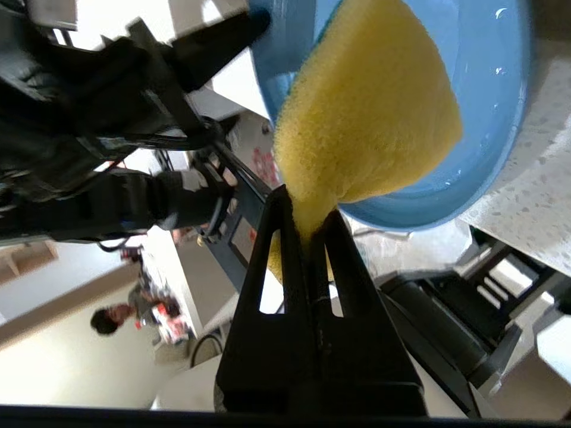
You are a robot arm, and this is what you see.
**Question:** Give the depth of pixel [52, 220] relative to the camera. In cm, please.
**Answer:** 37.7 cm

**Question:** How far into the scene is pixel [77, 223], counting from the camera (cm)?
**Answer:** 39.8 cm

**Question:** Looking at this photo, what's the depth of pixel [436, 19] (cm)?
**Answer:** 19.8 cm

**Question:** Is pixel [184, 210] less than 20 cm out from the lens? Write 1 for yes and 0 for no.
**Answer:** 0

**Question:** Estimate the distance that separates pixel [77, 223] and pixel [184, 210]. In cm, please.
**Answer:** 13.9 cm

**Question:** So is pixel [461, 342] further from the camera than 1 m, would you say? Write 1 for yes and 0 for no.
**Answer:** 0

